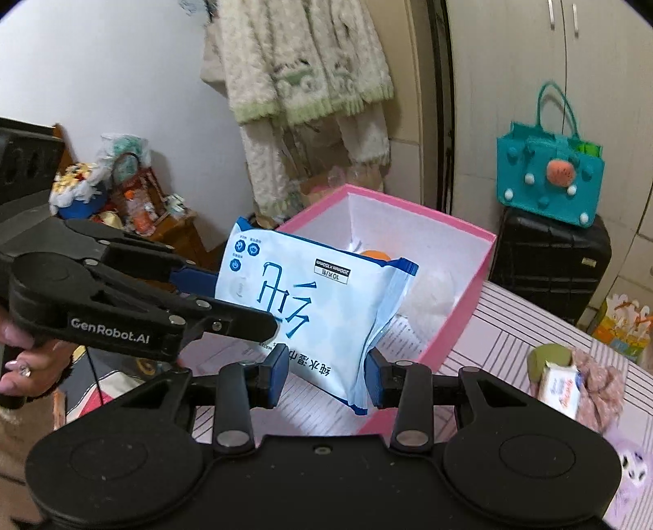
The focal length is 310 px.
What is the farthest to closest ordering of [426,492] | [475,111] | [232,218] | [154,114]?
[232,218] → [154,114] → [475,111] → [426,492]

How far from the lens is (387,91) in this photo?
826mm

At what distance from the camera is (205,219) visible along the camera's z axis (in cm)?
138.5

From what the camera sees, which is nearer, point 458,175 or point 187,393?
point 187,393

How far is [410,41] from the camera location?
2.440 ft

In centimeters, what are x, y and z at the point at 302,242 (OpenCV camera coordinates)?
(-1.1, -2.2, 16.6)

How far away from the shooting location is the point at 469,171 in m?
0.854

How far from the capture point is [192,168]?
47.92 inches

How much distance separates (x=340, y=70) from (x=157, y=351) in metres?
0.957

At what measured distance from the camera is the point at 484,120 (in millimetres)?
711

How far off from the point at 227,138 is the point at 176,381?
1.434m

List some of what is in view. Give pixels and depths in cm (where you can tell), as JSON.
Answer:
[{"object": "small tissue pack", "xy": [559, 387], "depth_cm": 20.1}, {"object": "pink scrunchie", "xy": [600, 387]}, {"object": "striped tabletop", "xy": [510, 338], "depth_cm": 29.4}, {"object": "box", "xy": [469, 294]}]

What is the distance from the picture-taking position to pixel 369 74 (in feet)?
2.586

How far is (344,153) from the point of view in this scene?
117.5 centimetres

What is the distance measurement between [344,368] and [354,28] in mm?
996

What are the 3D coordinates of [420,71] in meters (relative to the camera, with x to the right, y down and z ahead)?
(0.340, -0.728, 0.824)

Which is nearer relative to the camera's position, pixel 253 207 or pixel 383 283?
pixel 383 283

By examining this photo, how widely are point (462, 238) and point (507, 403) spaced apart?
0.249 meters
